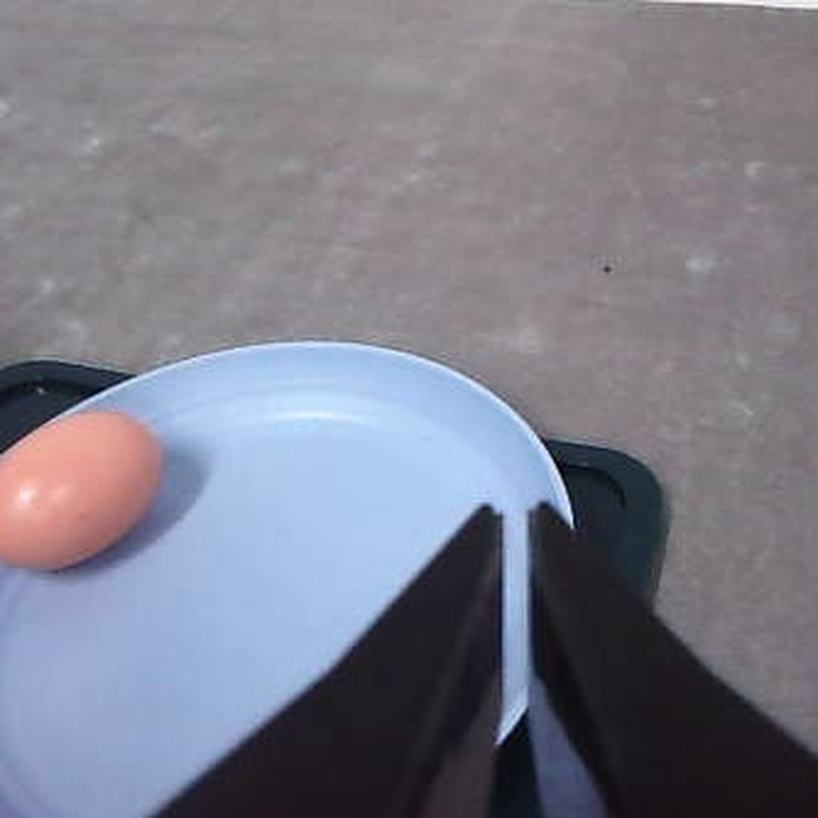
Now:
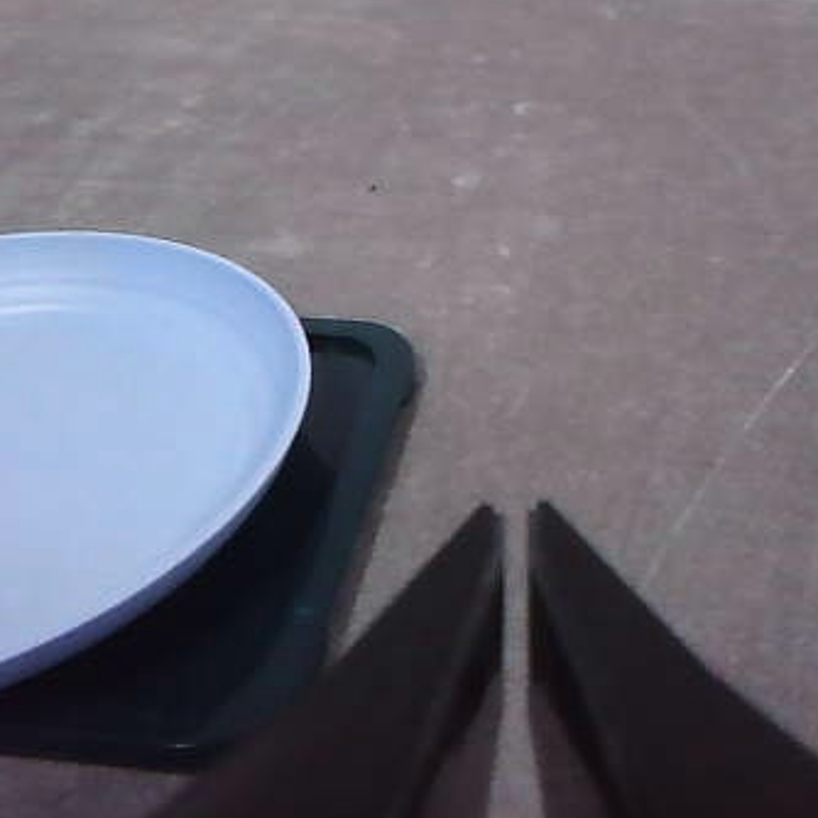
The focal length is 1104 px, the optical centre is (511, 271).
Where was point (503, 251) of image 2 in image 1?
[741, 359]
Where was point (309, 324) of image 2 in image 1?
[560, 452]
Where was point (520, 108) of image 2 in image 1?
[752, 171]
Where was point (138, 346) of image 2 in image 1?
[403, 466]
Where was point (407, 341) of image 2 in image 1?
[653, 474]
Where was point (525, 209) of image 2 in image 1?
[762, 305]
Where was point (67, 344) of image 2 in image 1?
[339, 457]
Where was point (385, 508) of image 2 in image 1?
hidden
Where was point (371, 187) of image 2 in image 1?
[605, 268]
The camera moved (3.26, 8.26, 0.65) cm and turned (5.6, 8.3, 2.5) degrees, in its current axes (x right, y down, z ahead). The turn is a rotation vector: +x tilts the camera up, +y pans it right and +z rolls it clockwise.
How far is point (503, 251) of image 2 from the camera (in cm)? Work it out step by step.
In image 1: (741, 359)
Lens distortion: small
With the camera's turn undone = (741, 359) rotated by (-5.6, -8.3, -2.5) degrees = (586, 459)
Shift in y = 459 − 251 = 208 px
Pixels from centre = 459 − 271 = 188 px
Depth = (focal length × move down − pixels from centre × move ahead) / shift = (1104 × 8.26 − 188 × 0.65) / 208 = (9119.04 − 122.2) / 208 = 8996.84 / 208 = 43.3 cm
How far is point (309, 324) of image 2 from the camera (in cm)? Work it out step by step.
In image 1: (560, 452)
Lens distortion: small
With the camera's turn undone = (560, 452) rotated by (-5.6, -8.3, -2.5) degrees = (409, 567)
Shift in y = 567 − 324 = 243 px
Pixels from centre = 567 − 271 = 296 px
Depth = (focal length × move down − pixels from centre × move ahead) / shift = (1104 × 8.26 − 296 × 0.65) / 243 = (9119.04 − 192.4) / 243 = 8926.64 / 243 = 36.7 cm
